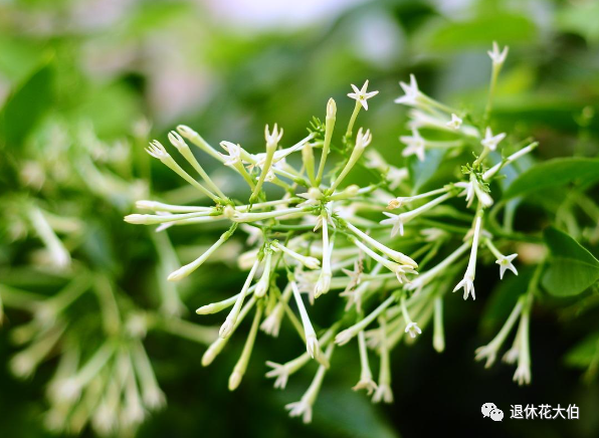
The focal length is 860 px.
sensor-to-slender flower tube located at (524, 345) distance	23 cm
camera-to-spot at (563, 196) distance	25 cm
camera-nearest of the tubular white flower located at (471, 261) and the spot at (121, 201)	the tubular white flower located at (471, 261)
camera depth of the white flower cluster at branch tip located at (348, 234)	20 cm
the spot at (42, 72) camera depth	29 cm
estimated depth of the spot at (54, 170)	31 cm
